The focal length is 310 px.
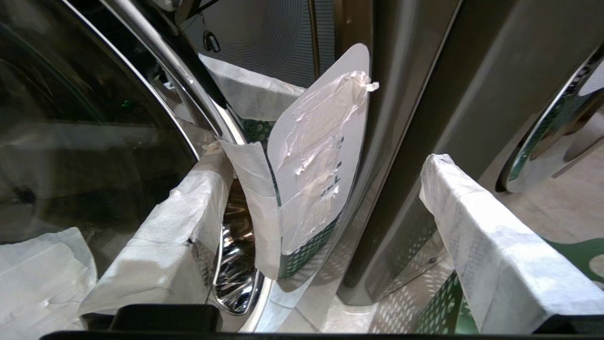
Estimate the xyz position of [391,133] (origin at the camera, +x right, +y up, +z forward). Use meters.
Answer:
(0.066, 0.030, 0.223)

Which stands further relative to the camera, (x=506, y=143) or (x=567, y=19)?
(x=506, y=143)

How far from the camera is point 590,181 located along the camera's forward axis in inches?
35.31

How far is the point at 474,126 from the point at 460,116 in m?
0.027

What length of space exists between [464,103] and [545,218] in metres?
0.833

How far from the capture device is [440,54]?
6.73 inches

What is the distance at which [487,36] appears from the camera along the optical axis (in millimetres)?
161

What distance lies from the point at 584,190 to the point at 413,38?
105.1 centimetres

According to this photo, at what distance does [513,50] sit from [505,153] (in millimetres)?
152

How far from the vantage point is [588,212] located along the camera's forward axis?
827 mm

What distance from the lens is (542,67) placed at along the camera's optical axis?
19.8 cm

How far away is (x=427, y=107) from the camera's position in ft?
0.661

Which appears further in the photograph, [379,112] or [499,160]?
[499,160]

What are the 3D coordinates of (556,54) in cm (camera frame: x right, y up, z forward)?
(16.0, 7.5, 19.0)

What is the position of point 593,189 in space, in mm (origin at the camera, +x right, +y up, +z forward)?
(850, -45, 879)

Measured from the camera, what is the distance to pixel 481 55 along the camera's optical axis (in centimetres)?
17.0

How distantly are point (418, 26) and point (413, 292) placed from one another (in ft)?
2.069

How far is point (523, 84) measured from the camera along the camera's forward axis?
0.679 ft

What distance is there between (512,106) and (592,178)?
0.990 metres

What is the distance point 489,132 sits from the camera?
24.8 centimetres

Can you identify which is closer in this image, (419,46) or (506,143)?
(419,46)
